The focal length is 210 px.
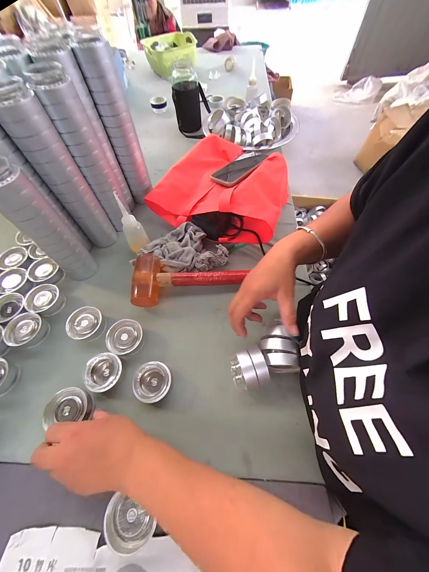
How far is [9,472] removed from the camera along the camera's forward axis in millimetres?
309

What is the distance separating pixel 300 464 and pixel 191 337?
258mm

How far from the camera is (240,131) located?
63.2cm

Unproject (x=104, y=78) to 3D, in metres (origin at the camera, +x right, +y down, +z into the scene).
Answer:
(-0.198, -0.374, 0.379)

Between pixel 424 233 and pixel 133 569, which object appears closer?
pixel 424 233

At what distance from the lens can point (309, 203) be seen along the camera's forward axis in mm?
1012

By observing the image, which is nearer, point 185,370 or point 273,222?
point 185,370

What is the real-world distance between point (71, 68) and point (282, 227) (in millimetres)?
505

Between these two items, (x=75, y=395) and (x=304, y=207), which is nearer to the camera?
(x=75, y=395)

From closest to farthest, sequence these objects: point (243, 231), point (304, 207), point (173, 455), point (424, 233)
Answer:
point (424, 233) < point (173, 455) < point (243, 231) < point (304, 207)

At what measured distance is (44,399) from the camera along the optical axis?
352 millimetres

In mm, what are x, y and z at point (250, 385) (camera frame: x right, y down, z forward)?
(56, 157, 331)

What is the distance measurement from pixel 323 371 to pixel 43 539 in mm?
417

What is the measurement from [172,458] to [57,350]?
306 mm

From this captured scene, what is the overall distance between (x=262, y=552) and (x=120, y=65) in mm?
1441

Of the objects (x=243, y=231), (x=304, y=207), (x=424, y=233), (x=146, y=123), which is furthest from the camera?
(x=304, y=207)

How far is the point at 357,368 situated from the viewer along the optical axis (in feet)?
0.766

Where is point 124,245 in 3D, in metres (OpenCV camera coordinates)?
(-0.223, -0.101, 0.522)

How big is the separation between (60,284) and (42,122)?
295 millimetres

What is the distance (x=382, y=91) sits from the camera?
1.742 meters

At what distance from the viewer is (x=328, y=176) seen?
1.477 meters

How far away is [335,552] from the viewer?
188 mm

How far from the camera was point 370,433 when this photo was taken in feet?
0.649
